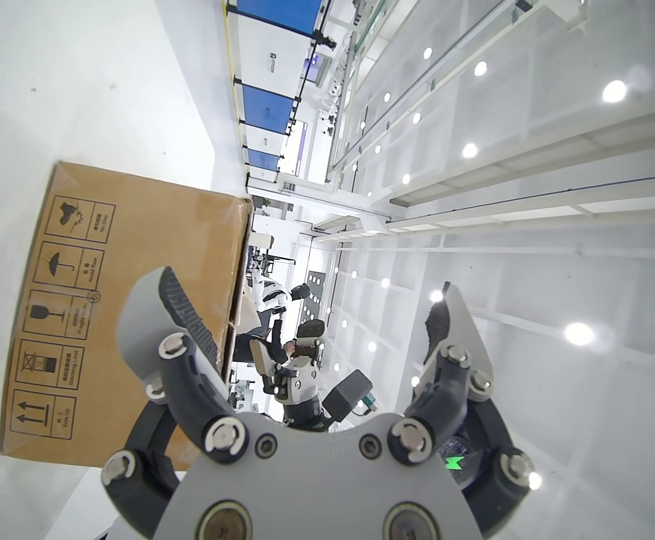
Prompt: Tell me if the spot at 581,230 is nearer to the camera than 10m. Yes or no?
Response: yes

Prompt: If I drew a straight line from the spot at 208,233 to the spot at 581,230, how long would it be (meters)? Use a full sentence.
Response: The distance from the spot at 208,233 to the spot at 581,230 is 6.72m.

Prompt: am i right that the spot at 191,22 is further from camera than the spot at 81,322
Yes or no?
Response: yes

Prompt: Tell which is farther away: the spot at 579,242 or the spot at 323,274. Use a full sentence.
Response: Depth comparison of the spot at 579,242 and the spot at 323,274: the farther is the spot at 323,274.

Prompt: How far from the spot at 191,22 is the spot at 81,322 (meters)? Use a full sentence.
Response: The real-world distance between the spot at 81,322 and the spot at 191,22 is approximately 2.83m.

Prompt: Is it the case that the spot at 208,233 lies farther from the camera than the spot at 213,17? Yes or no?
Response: no

